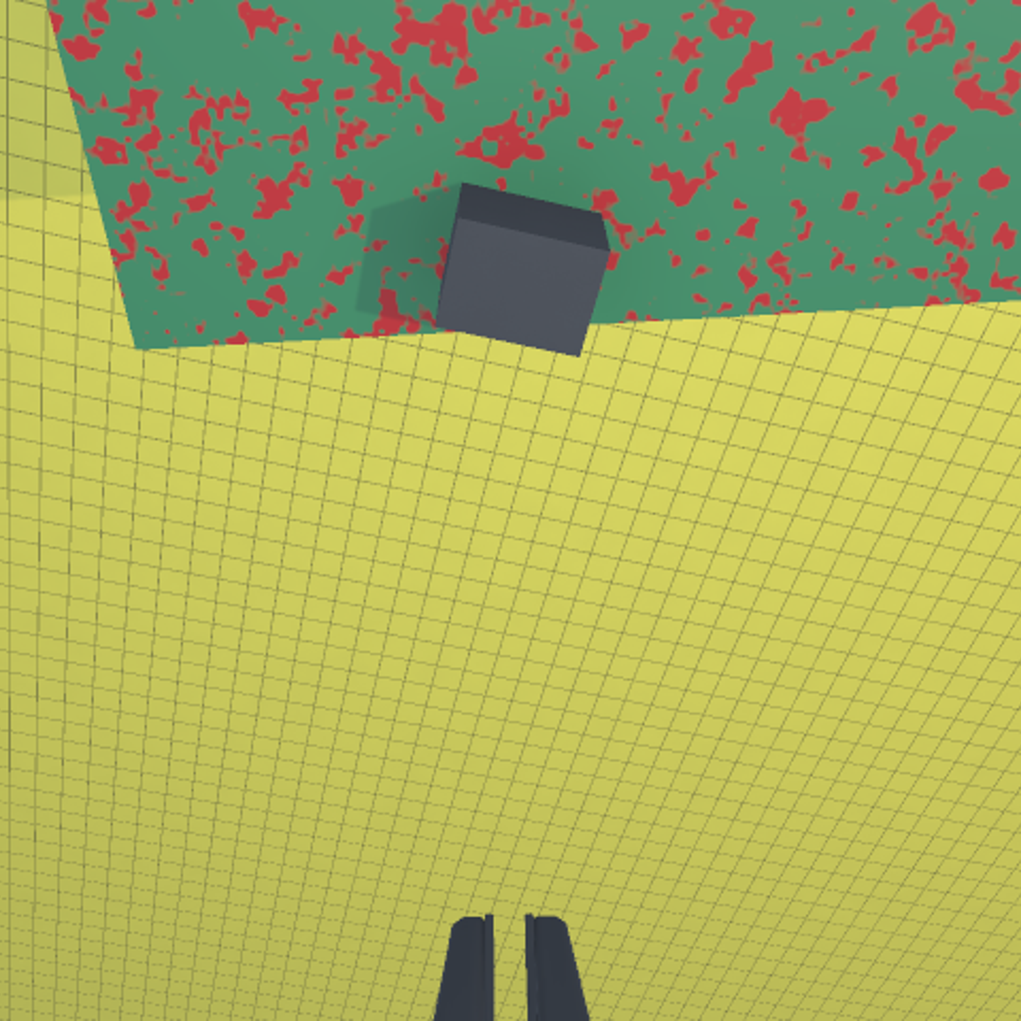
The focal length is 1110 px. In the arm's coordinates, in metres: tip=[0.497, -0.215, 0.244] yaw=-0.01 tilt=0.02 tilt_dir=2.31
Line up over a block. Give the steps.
Block: pixel (522, 271)
Going straight down, the gripper lands at: (507, 243)
Error right in the picture ≈ 0.003 m
Error up in the picture ≈ -0.008 m
Picture right, in the arm's axes = (cos(yaw), sin(yaw)) = (cos(-0.01), sin(-0.01)) = (1.000, -0.010)
Picture up, in the arm's axes = (-sin(yaw), cos(yaw)) = (0.010, 1.000)
Move = error right × picture right + error up × picture up = 0.003 × (1.000, -0.010) + (-0.008) × (0.010, 1.000) = (0.003, -0.008) m
Goal = tip + move = (0.497, -0.215) + (0.003, -0.008) = (0.500, -0.223) m
Length of the move = √(0.003² + (-0.008)²) = 0.009 m
Lined up to begin with (within 0.02 m)? 0.009 < 0.02, so yes
